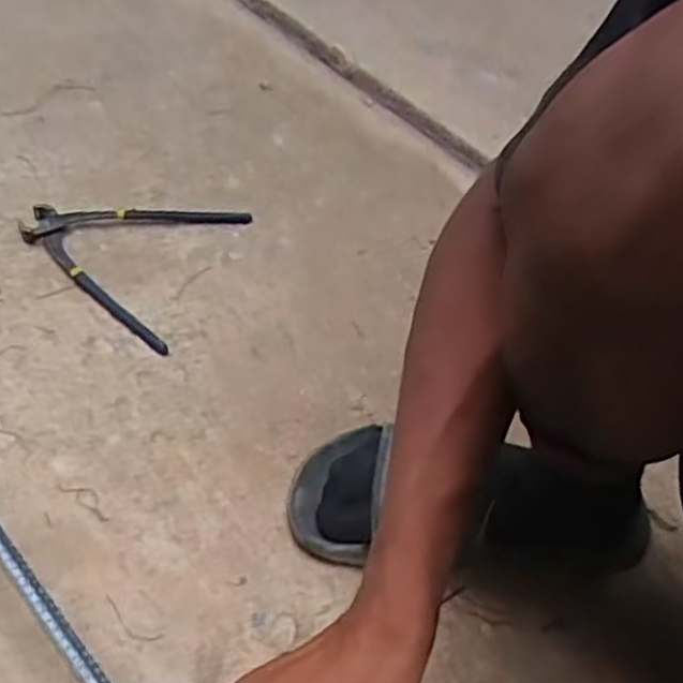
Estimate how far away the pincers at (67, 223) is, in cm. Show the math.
Endpoints: (19, 224), (248, 224)
True span ≈ 22.0 cm
Span in the image = 248 - 19 = 229 px
Focal length ≈ 800 px
Distance = focal length * true span / span in the image = 800 * 22.0 / 229 = 76.9 cm
